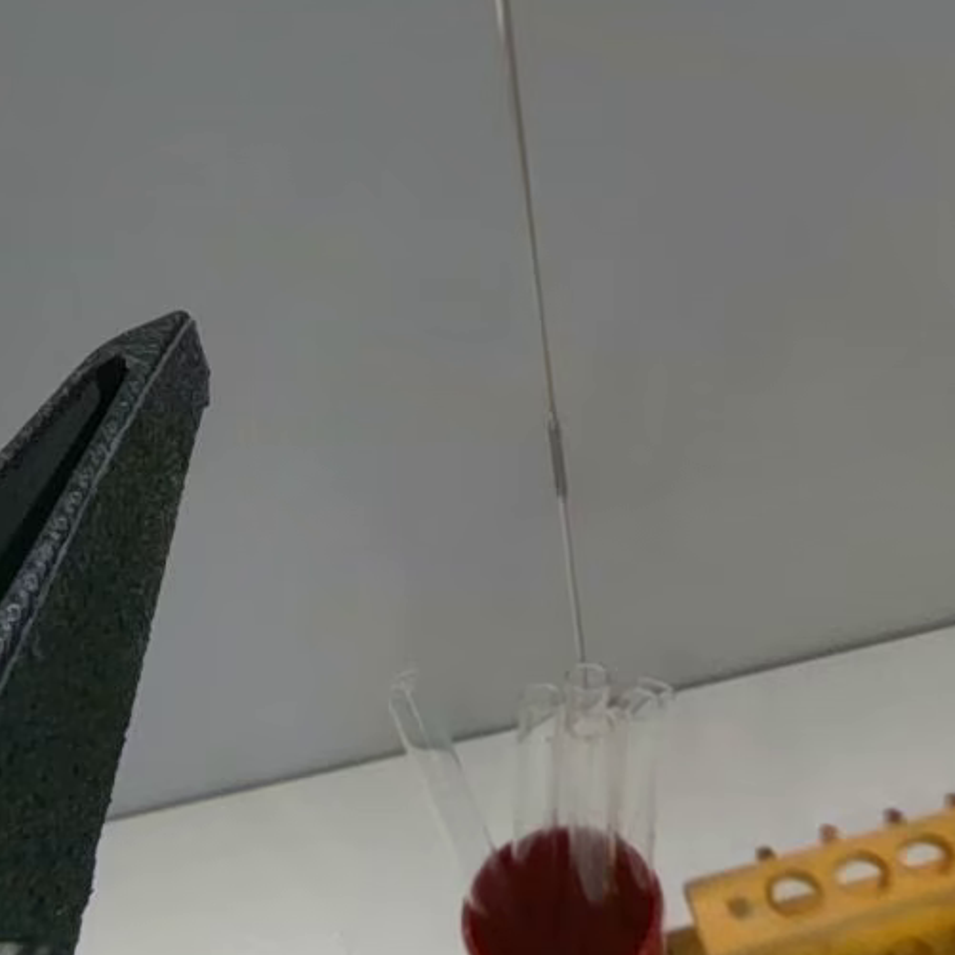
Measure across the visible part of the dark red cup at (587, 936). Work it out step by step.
Actual size ≈ 8.0 cm
Edge pixels: (464, 939), (660, 935)
Size in pixels = sqrt((660 - 464)^2 + (939 - 935)^2) = 196 px
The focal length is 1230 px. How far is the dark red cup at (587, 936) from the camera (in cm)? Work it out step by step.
Depth = focal length * actual size / size in pixels = 1230 * 8.0 / 196 = 50.2 cm
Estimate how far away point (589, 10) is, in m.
0.511
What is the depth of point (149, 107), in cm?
49.4
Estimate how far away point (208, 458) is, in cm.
57.9
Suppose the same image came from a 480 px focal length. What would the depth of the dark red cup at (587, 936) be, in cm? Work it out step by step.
Depth = focal length * actual size / size in pixels = 480 * 8.0 / 196 = 19.6 cm
